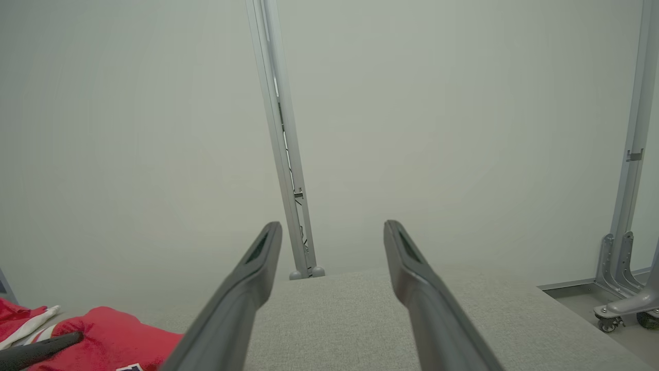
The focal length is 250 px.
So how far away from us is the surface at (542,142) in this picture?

About 71 centimeters from the camera.

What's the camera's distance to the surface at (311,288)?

Somewhere near 47 centimeters.

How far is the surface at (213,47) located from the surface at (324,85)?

They're about 30 centimeters apart.

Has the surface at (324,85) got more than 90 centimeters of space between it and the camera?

No.

